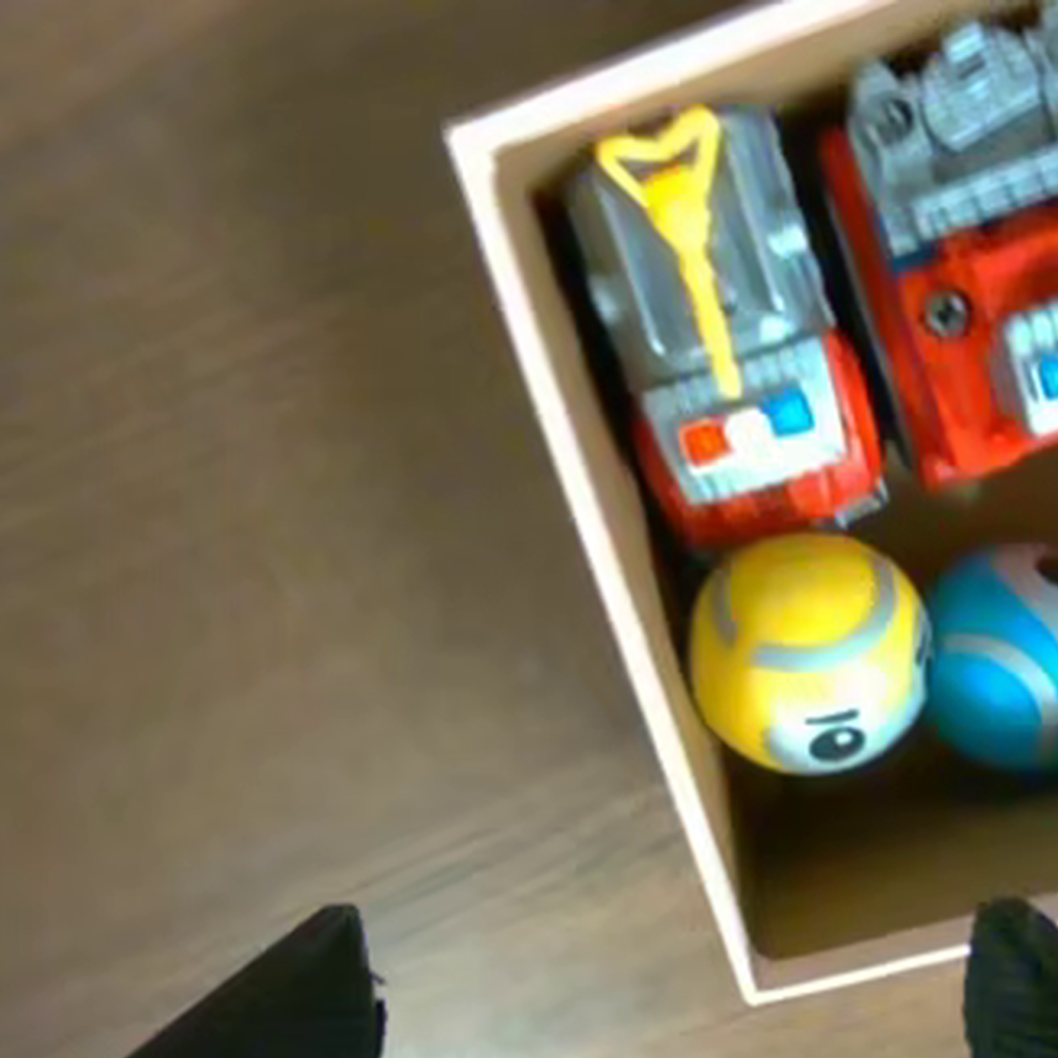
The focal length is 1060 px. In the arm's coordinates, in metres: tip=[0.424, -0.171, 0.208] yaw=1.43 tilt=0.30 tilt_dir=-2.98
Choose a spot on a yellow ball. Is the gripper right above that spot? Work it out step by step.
Yellow ball: pixel (813, 632)
Going straight down, the gripper lands at: (735, 632)
Offset right in the picture: about 0.017 m
Offset up in the picture: about 0.001 m
Picture right, in the arm's axes = (cos(yaw), sin(yaw)) = (cos(1.43), sin(1.43)) = (0.140, 0.990)
Picture up, in the arm's axes = (-sin(yaw), cos(yaw)) = (-0.990, 0.140)
Move = offset right * picture right + offset up * picture up = 0.017 * (0.140, 0.990) + 0.001 * (-0.990, 0.140) = (0.001, 0.017) m
New position = tip + move = (0.424, -0.171) + (0.001, 0.017) = (0.425, -0.154) m
Length of the move = sqrt(0.001^2 + 0.017^2) = 0.017 m
Lined up (within 0.02 m)? 0.017 < 0.02, so yes
